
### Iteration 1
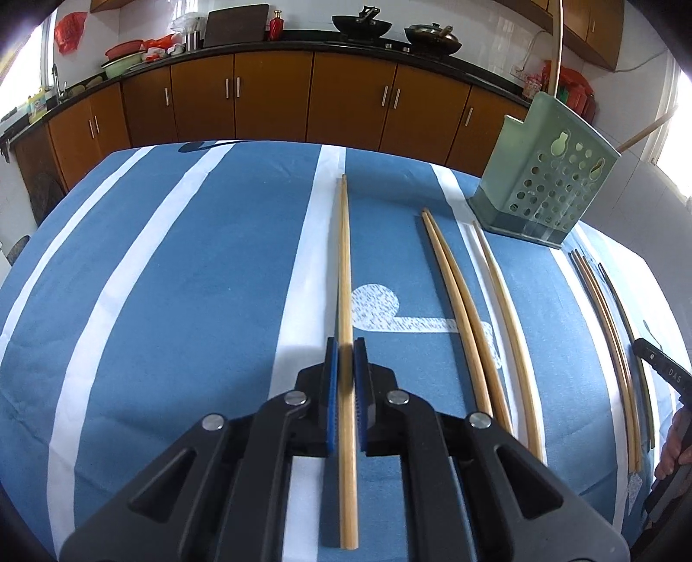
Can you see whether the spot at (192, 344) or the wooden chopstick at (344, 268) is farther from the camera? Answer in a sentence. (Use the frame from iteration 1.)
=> Of the spot at (192, 344) and the wooden chopstick at (344, 268), the more remote from the camera is the wooden chopstick at (344, 268).

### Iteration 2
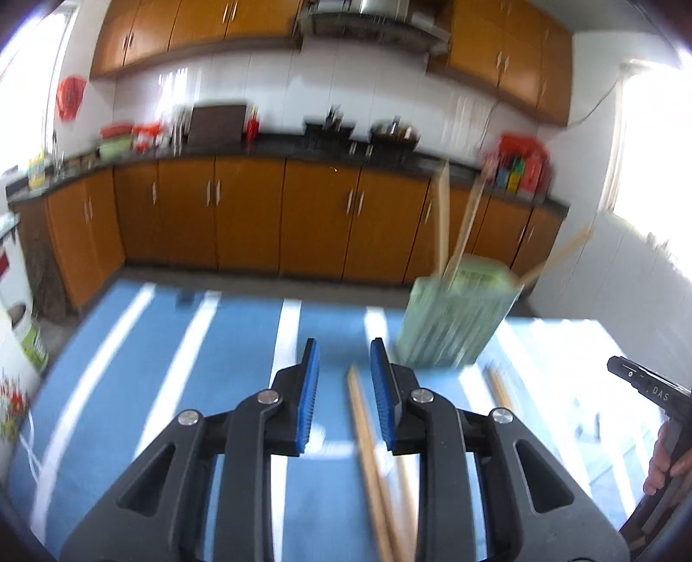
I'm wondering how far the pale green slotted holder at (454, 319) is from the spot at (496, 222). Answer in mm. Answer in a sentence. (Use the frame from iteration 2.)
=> The estimated distance from the pale green slotted holder at (454, 319) to the spot at (496, 222) is 1492 millimetres.
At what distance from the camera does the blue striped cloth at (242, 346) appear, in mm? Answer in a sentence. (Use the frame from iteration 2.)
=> From the lens, the blue striped cloth at (242, 346) is about 336 millimetres away.
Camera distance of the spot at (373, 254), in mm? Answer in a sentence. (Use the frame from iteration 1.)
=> Looking through the camera, the spot at (373, 254) is about 182 millimetres away.
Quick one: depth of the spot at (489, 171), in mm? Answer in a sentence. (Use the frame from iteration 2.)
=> The camera sees the spot at (489, 171) at a depth of 1720 millimetres.
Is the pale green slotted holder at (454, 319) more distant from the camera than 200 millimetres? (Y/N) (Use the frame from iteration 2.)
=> Y.
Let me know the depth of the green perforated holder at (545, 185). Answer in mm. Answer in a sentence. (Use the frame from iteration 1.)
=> The range from the camera to the green perforated holder at (545, 185) is 181 millimetres.
